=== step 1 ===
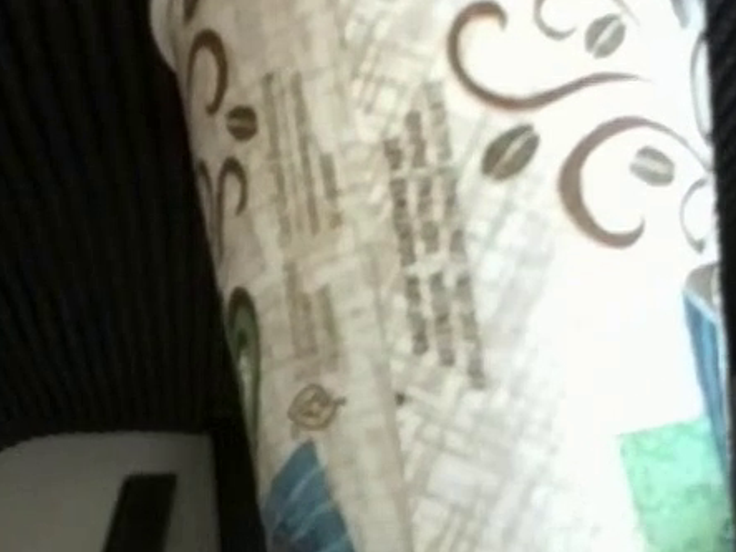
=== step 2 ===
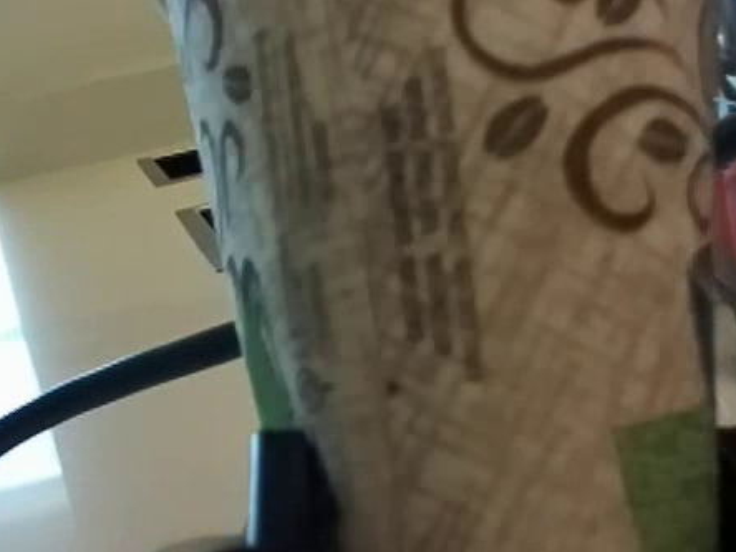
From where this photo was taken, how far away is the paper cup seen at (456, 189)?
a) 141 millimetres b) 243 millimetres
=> a
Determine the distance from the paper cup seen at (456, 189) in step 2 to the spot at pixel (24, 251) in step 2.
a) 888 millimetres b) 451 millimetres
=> a
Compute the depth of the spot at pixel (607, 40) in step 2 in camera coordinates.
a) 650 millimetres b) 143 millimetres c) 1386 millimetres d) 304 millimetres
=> b
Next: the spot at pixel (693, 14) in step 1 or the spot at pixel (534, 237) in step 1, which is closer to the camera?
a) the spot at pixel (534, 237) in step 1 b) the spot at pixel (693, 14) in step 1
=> a
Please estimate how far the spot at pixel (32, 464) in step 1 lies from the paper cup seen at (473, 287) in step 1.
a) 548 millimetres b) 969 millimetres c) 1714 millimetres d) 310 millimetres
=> d
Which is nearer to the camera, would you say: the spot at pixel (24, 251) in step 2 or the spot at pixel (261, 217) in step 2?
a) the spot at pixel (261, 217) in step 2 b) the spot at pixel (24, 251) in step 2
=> a
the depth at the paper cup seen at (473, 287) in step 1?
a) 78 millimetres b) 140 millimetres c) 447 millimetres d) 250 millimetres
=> b
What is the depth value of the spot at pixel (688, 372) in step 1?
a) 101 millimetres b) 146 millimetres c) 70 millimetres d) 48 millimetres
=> b
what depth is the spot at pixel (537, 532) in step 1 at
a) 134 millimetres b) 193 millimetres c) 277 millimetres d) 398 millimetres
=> a
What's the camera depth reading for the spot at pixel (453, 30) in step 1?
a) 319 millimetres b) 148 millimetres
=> b
